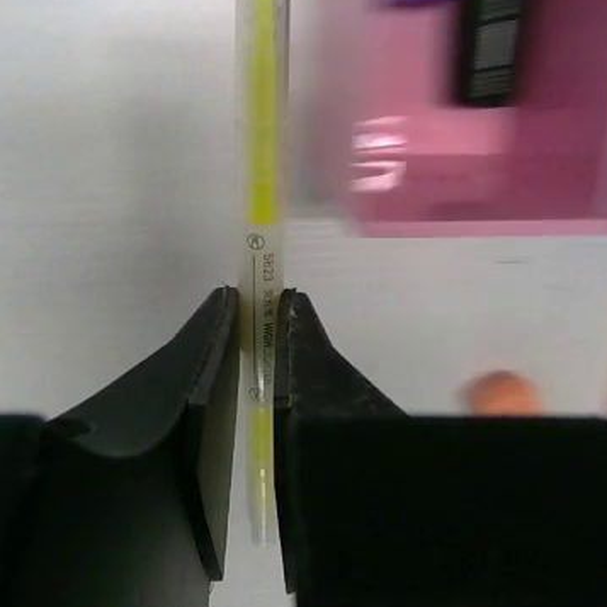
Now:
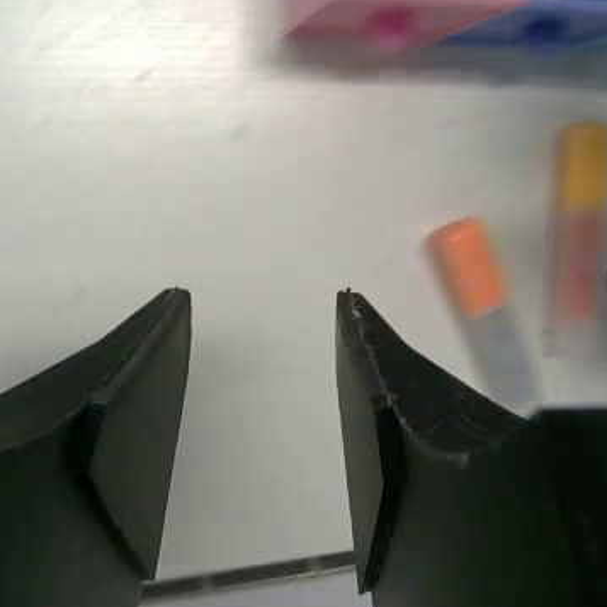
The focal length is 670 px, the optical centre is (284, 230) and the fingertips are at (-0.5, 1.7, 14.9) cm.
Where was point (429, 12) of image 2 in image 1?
[493, 183]
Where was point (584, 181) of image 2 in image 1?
out of view
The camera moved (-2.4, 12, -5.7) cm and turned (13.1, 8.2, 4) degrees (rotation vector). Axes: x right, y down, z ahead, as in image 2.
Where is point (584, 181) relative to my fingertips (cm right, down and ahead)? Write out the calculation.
In image 1: out of view, so can't triangulate
Depth ~ 32.5 cm
Right of the camera = (x - centre x) * depth / focal length = (584 - 284) * 32.5 / 670 = 14.6 cm
Down from the camera = (y - centre y) * depth / focal length = (181 - 230) * 32.5 / 670 = -2.4 cm
Offset = (right, down, depth) - fingertips = (14.6, -2.4, 32.5) - (-0.5, 1.7, 14.9) = (15.1, -4.1, 17.6) cm
Between the fingers? no
